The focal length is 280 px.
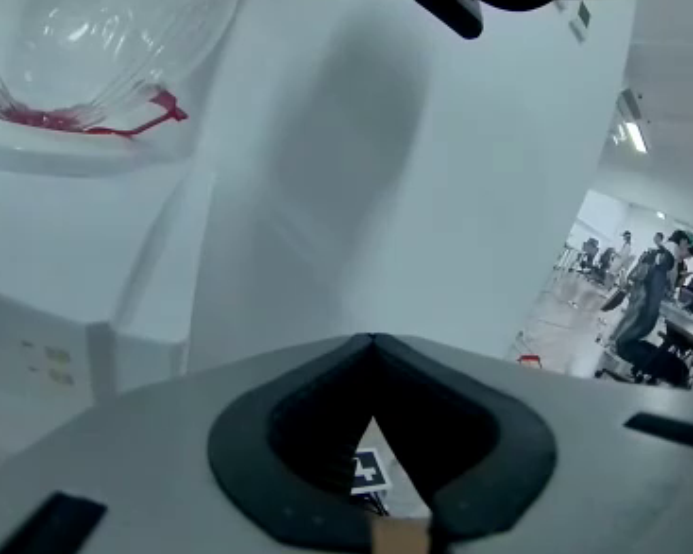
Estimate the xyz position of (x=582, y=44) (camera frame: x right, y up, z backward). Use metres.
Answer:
(0.606, 0.550, -0.417)

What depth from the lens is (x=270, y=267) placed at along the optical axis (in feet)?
1.40

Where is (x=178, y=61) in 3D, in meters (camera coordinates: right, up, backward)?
(-0.160, 0.183, -0.190)

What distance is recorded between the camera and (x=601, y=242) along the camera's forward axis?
12.145 feet

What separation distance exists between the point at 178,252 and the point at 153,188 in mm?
70

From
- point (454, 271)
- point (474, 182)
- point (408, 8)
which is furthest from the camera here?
point (454, 271)

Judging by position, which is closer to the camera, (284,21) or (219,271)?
(284,21)

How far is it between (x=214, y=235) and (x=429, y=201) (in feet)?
1.16

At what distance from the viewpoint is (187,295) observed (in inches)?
5.19

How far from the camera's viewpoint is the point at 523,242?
2.228 ft

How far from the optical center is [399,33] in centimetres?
29.6

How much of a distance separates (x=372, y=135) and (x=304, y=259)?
215mm

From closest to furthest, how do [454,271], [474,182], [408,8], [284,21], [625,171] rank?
1. [284,21]
2. [408,8]
3. [474,182]
4. [454,271]
5. [625,171]

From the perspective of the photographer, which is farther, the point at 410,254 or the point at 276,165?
the point at 410,254

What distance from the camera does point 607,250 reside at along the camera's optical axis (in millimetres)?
3712

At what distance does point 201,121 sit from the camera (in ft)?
0.93

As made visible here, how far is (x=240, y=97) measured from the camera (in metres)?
0.28

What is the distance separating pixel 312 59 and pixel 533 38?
47.9 centimetres

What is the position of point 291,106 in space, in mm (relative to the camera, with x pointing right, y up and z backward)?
(-73, 208, -310)

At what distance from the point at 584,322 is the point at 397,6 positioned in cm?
392.4

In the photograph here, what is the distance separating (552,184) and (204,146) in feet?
2.60

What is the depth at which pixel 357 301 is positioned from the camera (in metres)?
0.53

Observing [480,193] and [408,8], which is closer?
[408,8]
